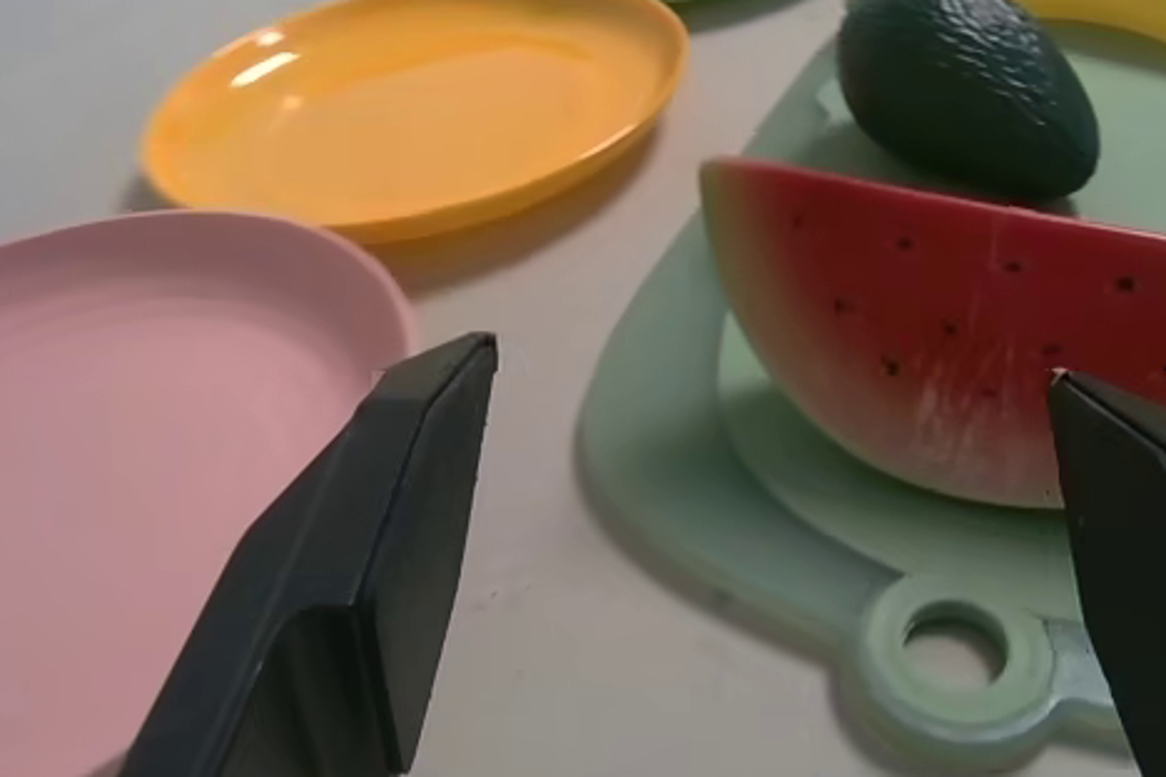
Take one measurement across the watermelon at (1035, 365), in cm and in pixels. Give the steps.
Actual size ≈ 5.9 cm
Endpoints: (1011, 503), (1062, 216)
Size in the image = √((1062 − 1011)² + (503 − 216)²) = 291 px
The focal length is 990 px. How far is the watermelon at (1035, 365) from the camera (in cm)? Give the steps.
Distance = focal length × actual size ÷ size in the image = 990 × 5.9 ÷ 291 = 20.1 cm
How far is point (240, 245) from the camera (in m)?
0.296
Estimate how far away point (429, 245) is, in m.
0.323
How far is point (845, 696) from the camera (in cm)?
18.7
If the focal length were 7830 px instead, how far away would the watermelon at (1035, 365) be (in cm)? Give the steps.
Distance = focal length × actual size ÷ size in the image = 7830 × 5.9 ÷ 291 = 158.8 cm
